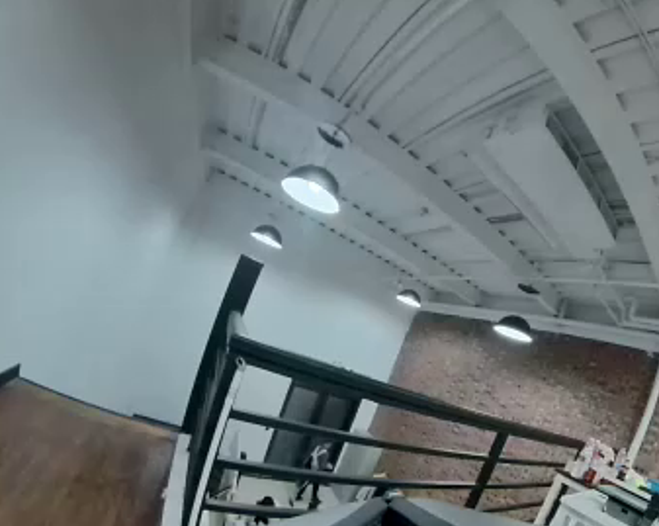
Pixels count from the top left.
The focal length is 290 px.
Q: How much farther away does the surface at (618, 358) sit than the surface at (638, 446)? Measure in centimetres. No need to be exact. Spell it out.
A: Ninety-four centimetres.
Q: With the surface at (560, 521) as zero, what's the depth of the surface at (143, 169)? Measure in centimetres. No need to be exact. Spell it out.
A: Two hundred twenty centimetres.
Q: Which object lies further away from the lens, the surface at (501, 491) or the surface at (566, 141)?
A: The surface at (501, 491).
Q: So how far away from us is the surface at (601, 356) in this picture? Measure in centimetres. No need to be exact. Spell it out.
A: Three hundred thirteen centimetres.
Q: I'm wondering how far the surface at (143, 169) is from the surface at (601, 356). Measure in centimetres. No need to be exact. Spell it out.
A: Six hundred thirty-six centimetres.
